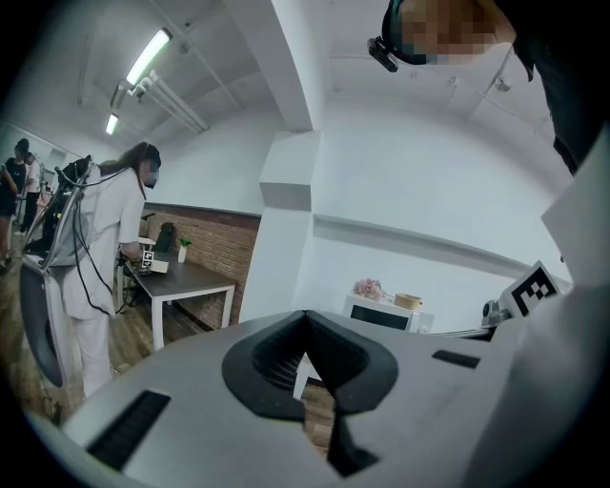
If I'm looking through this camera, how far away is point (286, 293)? 100.3 cm.
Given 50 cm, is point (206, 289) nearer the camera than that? No.
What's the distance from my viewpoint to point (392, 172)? 97.5 cm.
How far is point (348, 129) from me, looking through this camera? 112.3 cm.
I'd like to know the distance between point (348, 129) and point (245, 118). 147.4 cm.
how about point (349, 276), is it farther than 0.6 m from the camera Yes.
